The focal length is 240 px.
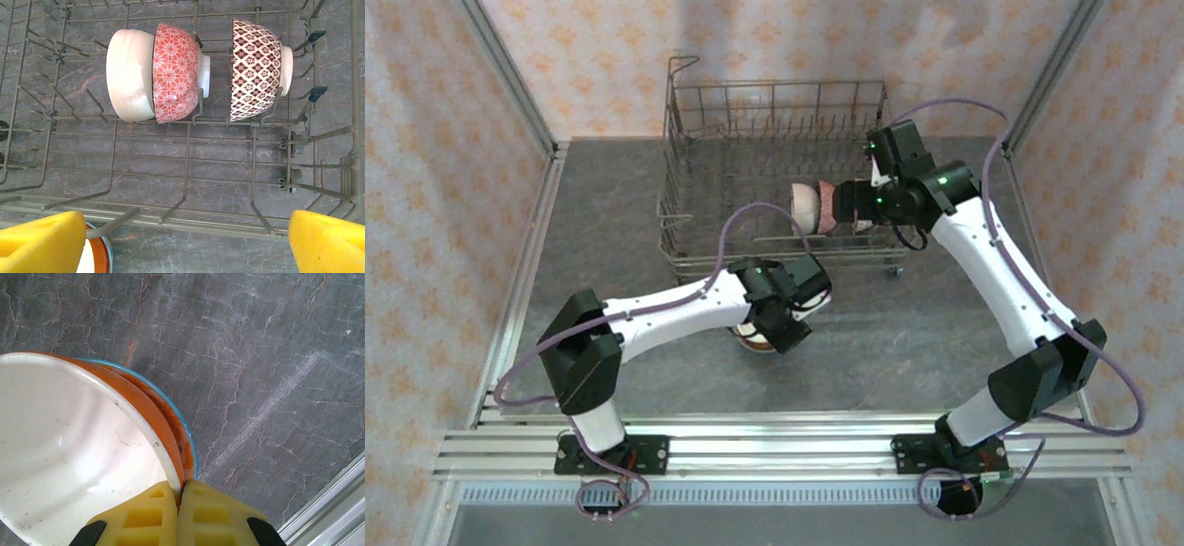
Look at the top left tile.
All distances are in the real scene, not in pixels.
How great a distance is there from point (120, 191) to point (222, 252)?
0.173 meters

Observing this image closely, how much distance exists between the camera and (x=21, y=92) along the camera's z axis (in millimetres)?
419

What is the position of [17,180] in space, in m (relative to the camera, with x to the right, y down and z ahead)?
(-0.279, 0.075, 0.397)

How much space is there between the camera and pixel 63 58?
0.414 m

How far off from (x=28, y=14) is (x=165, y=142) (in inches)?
11.79

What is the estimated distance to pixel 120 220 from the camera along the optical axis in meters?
0.178

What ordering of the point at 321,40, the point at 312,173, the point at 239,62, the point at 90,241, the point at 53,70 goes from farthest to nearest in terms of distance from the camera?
the point at 53,70 > the point at 321,40 > the point at 312,173 > the point at 90,241 > the point at 239,62

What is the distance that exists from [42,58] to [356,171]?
0.489 meters

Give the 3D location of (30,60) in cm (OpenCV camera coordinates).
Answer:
(-27.7, -13.9, 42.6)

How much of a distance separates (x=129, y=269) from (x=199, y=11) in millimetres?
418

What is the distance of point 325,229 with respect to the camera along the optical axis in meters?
0.072

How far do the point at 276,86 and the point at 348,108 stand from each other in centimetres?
17.4

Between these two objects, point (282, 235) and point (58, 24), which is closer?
point (282, 235)

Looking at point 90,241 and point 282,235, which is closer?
point 282,235

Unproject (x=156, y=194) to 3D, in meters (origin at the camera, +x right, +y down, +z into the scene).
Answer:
(-0.039, 0.087, 0.353)

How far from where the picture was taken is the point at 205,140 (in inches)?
13.84

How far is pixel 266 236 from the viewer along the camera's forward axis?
0.177 metres

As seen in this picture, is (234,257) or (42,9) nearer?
(234,257)

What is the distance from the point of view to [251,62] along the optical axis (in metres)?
0.212

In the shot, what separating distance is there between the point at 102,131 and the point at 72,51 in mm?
161

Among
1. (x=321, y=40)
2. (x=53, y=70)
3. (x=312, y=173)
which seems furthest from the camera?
(x=53, y=70)

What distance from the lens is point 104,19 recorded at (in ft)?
1.347

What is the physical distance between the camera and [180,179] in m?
0.351
